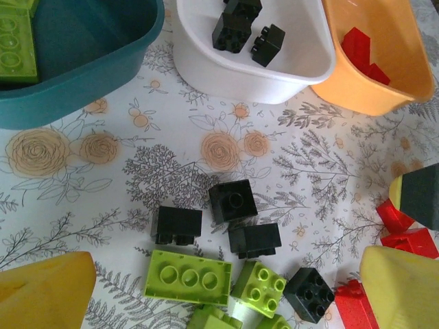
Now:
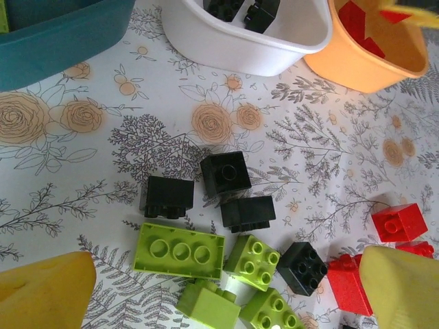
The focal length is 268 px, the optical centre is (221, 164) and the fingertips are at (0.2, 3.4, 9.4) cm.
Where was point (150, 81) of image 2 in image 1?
[162, 112]
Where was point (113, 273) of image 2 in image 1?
[125, 298]
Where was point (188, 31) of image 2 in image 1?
[197, 66]
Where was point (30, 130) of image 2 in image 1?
[52, 163]
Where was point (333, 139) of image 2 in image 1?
[340, 163]
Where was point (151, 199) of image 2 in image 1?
[162, 228]
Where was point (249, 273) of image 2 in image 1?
[255, 299]
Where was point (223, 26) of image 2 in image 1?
[228, 63]
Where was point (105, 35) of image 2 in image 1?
[122, 74]
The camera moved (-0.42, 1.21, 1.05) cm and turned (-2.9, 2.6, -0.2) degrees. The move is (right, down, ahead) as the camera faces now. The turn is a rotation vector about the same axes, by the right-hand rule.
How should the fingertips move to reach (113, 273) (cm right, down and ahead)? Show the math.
Same point in image 1: (125, 298)
Lens distortion: small, but the parallax is too slight for a reliable depth
Estimated depth ≈ 17.8 cm
Right of the camera = (x - centre x) * depth / focal length = (113 - 221) * 17.8 / 268 = -7.2 cm
Down from the camera = (y - centre y) * depth / focal length = (273 - 164) * 17.8 / 268 = 7.2 cm
Offset = (right, down, depth) - fingertips = (-7.2, 7.2, 17.8) - (0.2, 3.4, 9.4) = (-7.4, 3.8, 8.4) cm
Between the fingers? no
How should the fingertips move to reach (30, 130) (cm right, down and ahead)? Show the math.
Same point in image 1: (52, 163)
Lens distortion: small
Corrected for the turn = (52, 163) rotated by (2.9, -2.6, 0.2) degrees = (34, 149)
Shift in y = 149 - 130 = 19 px
Pixels from centre = 149 - 164 = -15 px
Depth = (focal length * move down - pixels from centre * move ahead) / shift = (268 * 1.21 - (-15) * 1.05) / 19 = (324.28 - (-15.75)) / 19 = 340.03 / 19 = 17.9 cm
Right of the camera ≈ -13.0 cm
Down from the camera ≈ -2.3 cm
Offset = (right, down, depth) - fingertips = (-13.0, -2.3, 17.9) - (0.2, 3.4, 9.4) = (-13.2, -5.7, 8.5) cm
Between the fingers? no
